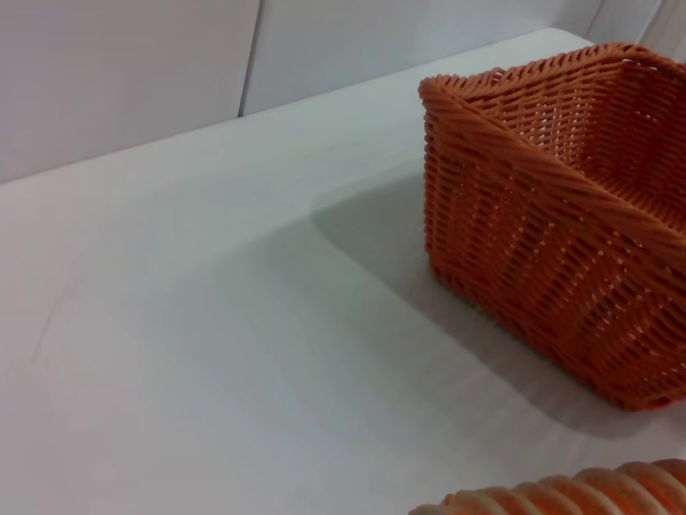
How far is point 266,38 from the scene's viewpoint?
1.483ft

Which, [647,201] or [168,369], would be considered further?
[647,201]

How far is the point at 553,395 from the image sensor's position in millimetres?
348

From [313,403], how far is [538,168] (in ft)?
0.486

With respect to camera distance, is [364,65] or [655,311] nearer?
[655,311]

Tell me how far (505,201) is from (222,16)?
0.704 feet

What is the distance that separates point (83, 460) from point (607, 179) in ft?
1.506

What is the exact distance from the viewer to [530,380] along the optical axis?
35.3 centimetres

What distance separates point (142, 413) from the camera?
27.4 cm

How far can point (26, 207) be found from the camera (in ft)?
1.165

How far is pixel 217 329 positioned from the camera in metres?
0.321

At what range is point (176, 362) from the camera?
0.982 ft

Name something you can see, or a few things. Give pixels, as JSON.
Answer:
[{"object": "loaf", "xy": [579, 497]}]

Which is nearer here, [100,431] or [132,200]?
[100,431]

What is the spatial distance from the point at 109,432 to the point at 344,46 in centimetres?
37.2

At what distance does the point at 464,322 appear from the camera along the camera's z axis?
1.234 feet

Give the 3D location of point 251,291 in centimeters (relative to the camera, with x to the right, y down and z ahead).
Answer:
(-4.5, 1.7, 35.0)

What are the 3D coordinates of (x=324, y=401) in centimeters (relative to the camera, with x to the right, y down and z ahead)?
(-0.5, 6.6, 30.4)
